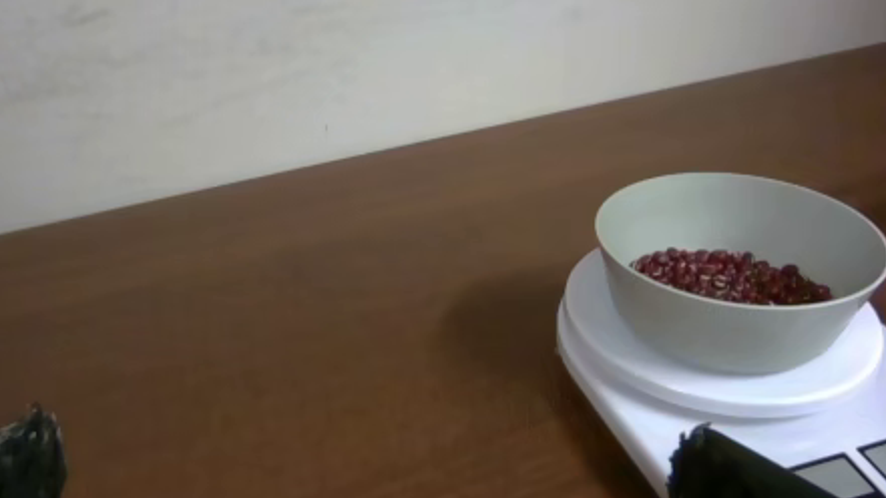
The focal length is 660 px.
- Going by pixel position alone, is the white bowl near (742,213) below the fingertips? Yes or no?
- No.
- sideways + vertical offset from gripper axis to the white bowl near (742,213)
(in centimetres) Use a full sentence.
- The in-plane displacement from the gripper axis to the white bowl near (742,213) amounts to 19.3 cm to the right and 7.2 cm down.
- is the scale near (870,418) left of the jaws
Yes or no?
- No.
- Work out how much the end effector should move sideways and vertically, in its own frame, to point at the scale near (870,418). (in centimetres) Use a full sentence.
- In the gripper's frame, pointing the fingers straight at the scale near (870,418) calls for a shift of 21.0 cm to the right and 12.2 cm down.
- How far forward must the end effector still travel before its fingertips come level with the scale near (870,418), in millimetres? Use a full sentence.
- Depth-wise, along the approach, the scale near (870,418) lies in front of the fingers by 142 mm.
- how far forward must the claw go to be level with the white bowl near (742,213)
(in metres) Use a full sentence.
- Moving straight along its axis, the tool tip reaches the level of the white bowl near (742,213) after 0.243 m.
